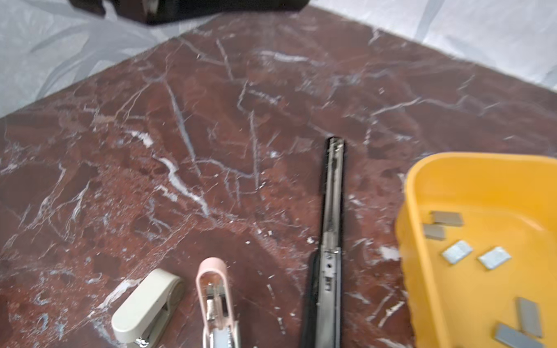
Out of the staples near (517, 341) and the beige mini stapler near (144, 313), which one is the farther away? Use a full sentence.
Of the staples near (517, 341) and the beige mini stapler near (144, 313), the more distant from the viewpoint is the staples.
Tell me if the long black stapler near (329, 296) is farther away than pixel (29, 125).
No.
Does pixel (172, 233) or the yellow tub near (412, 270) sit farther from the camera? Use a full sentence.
Of pixel (172, 233) and the yellow tub near (412, 270), the more remote from the camera is pixel (172, 233).
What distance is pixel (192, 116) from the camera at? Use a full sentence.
Pixel (192, 116) sits 41.5 centimeters from the camera.
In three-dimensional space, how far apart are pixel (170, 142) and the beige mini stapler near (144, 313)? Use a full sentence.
Measured in 3D, the distance from pixel (170, 142) to the beige mini stapler near (144, 313) is 23.8 centimeters.
